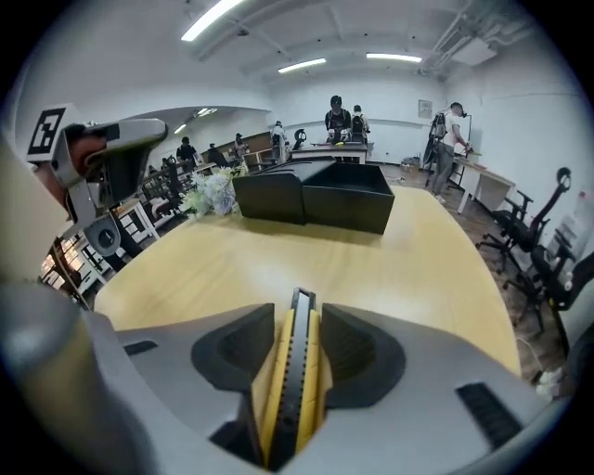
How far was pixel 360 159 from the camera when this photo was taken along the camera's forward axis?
1160mm

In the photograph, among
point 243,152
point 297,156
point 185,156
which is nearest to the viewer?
point 297,156

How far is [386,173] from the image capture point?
3.023 meters

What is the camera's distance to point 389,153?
12.082ft

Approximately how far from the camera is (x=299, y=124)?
4225mm

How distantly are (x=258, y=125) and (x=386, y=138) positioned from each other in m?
4.583

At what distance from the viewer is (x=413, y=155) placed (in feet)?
10.972

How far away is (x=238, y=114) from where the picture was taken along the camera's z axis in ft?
14.258

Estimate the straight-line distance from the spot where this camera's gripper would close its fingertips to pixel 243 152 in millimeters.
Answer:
5746

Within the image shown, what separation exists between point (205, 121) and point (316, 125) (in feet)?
16.412

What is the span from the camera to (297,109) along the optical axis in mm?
3870

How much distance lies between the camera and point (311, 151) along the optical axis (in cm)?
132.4

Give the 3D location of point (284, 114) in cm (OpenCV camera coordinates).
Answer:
(-43.2, -436.1, 410.5)

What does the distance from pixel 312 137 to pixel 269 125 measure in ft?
5.818

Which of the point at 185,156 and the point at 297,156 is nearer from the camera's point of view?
the point at 297,156

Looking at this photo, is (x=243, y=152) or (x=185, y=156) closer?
(x=185, y=156)

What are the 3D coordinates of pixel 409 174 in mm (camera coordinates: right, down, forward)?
(2991, -1614, 2942)

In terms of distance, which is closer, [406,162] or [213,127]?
[406,162]

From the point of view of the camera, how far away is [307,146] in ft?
15.246

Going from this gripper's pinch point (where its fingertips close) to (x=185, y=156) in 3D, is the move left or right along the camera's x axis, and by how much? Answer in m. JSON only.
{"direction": "left", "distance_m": 3.259}

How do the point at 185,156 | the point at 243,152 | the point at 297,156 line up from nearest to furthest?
the point at 297,156 → the point at 185,156 → the point at 243,152

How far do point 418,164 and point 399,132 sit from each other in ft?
3.798

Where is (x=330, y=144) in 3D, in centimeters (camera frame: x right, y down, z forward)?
(55.7, -148.8, 200.8)

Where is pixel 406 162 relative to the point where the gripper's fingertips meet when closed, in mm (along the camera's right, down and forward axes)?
(3466, -2364, 3365)

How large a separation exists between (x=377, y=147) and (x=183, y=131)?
854.2 centimetres

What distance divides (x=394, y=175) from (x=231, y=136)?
630.7cm
